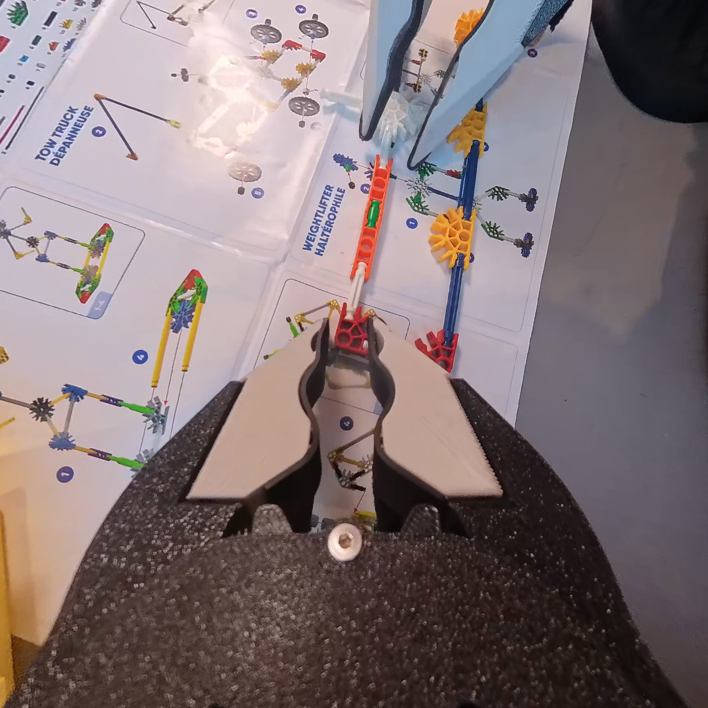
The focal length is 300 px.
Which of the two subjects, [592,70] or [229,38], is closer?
[229,38]

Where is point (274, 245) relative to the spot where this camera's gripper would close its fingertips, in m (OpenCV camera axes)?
(-0.043, -0.044, 0.009)

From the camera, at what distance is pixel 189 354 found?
146 mm

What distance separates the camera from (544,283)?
0.576 ft

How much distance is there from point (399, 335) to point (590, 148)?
186 millimetres

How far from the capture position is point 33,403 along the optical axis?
13.4 centimetres

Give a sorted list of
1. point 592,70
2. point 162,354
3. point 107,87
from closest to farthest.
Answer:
point 162,354
point 107,87
point 592,70

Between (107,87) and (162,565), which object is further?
(107,87)

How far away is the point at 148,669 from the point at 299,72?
0.26 m

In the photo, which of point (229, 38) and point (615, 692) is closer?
point (615, 692)

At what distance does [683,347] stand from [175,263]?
0.960 feet

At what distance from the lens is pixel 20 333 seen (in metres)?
0.14

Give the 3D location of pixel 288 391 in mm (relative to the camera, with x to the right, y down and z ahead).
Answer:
(-20, 11, 91)

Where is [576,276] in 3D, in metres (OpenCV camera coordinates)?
(0.134, -0.046, 0.179)

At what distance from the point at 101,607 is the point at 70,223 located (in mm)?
181

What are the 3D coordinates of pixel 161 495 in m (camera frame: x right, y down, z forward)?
(-0.041, 0.030, 0.063)

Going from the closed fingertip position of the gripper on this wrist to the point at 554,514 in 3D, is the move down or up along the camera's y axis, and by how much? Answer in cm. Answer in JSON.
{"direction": "down", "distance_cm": 4.7}

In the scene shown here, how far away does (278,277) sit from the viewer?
159 mm

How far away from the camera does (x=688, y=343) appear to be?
7.00 inches

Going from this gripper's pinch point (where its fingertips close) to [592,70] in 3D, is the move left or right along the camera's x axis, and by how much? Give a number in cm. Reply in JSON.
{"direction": "right", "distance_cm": 16.8}

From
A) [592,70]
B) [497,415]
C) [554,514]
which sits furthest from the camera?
[592,70]

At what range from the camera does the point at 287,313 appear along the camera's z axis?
0.511 ft

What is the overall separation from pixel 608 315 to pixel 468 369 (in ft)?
0.31

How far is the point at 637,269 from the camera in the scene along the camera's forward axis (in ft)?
0.60

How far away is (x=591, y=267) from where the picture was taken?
18.1 centimetres

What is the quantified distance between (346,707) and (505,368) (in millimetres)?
156

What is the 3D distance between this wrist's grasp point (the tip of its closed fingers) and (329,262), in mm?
40
